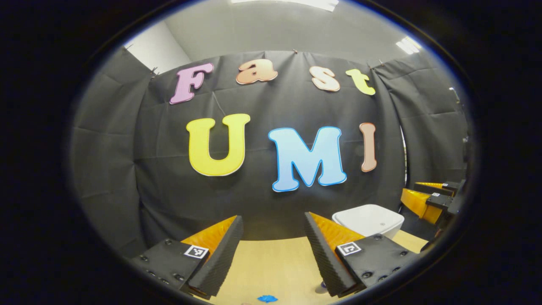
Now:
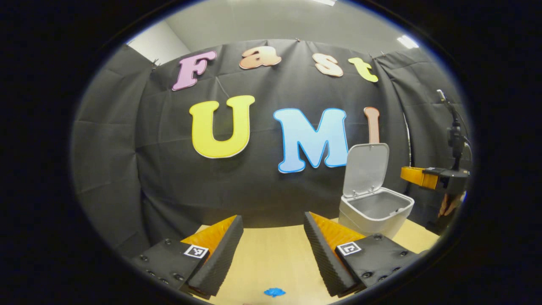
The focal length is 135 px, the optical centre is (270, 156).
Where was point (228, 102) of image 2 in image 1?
[223, 120]
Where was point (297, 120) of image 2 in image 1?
[292, 140]
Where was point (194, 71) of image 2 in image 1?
[192, 84]
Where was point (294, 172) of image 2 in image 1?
[288, 191]
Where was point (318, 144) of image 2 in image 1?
[312, 164]
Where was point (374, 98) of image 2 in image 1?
[371, 112]
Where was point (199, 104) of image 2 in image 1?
[196, 121]
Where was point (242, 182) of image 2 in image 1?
[238, 199]
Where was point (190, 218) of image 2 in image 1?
[187, 229]
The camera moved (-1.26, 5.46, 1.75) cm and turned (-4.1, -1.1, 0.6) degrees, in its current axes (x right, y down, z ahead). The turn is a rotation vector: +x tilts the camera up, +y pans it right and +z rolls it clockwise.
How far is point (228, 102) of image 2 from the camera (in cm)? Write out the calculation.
Match in image 1: (223, 120)
Lens distortion: too large to triangulate
Depth: about 59.3 cm
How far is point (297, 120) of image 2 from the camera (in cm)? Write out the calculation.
Match in image 1: (292, 140)
Lens distortion: too large to triangulate
Depth: about 60.9 cm
